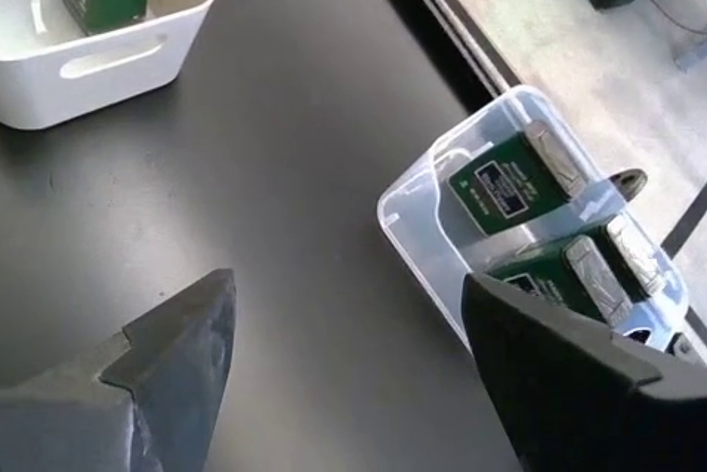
In this image, the white bin @ (46, 73) sits on the gripper's left.
In the gripper's forward direction, the gap from the tips to the dark green spice tin @ (524, 178) measures 22.1 centimeters.
The end-effector-frame vertical offset from the gripper line to the white bin @ (46, 73) comes out to 3.5 centimeters up.
Looking down the gripper's axis, the fingertips are behind the white bin @ (46, 73) by 14.8 centimeters.
